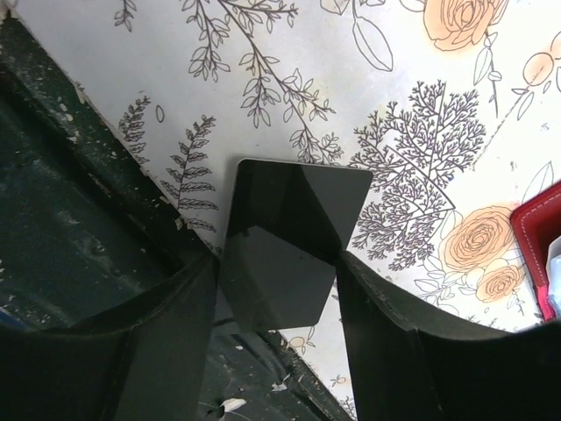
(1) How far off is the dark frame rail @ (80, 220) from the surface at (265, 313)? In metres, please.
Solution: about 0.086 m
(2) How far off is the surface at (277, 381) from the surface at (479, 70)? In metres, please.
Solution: about 0.183 m
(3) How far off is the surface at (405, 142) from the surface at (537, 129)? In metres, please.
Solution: about 0.059 m
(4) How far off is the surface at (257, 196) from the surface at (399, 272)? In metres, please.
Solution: about 0.085 m
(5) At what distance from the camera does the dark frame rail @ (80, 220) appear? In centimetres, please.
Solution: about 12.3 cm
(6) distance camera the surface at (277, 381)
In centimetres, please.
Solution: about 20.0 cm
